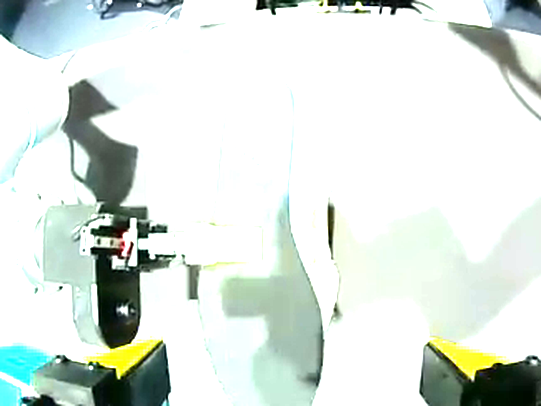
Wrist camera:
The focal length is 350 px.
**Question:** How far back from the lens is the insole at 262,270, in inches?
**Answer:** Around 9.3in.

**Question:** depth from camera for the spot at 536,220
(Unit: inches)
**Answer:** It's about 16.0in away.

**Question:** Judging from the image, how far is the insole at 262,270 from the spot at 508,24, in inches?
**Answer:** About 70.2in, straight-line.

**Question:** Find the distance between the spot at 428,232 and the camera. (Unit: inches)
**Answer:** It's roughly 17.2in from the lens.

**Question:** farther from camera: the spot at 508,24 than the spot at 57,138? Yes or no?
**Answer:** Yes.

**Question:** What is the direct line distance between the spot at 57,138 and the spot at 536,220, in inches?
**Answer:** About 32.9in, straight-line.

